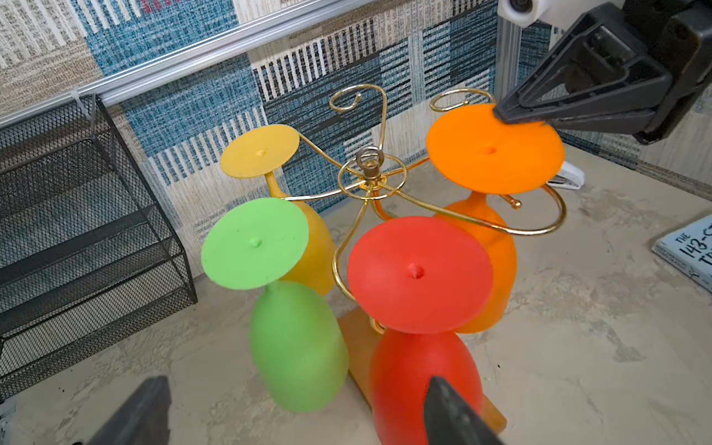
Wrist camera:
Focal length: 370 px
<question>Which object has the greater depth, the spot at [526, 348] or the spot at [668, 21]?</question>
<answer>the spot at [526, 348]</answer>
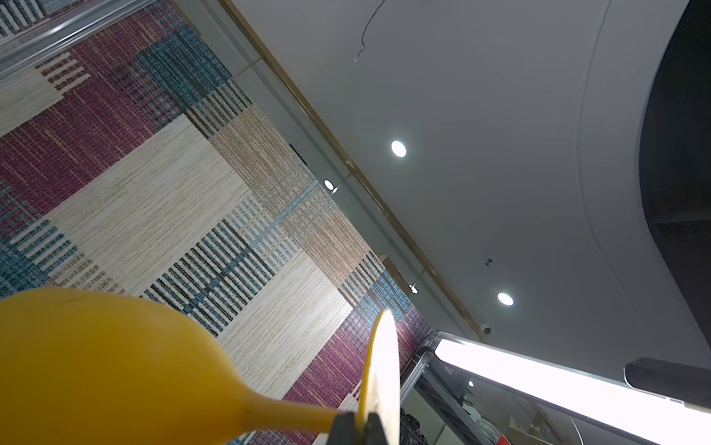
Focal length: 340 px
<question>Which object has the greater depth, the spot at [640, 442] or the spot at [145, 59]?</question>
<answer>the spot at [145, 59]</answer>
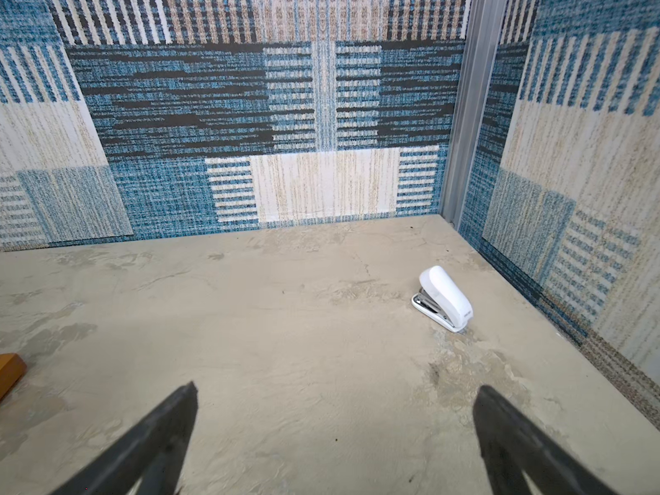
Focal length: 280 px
<question>Which object has the greater depth, the spot at [140, 281] or the spot at [181, 147]?</question>
<answer>the spot at [181, 147]</answer>
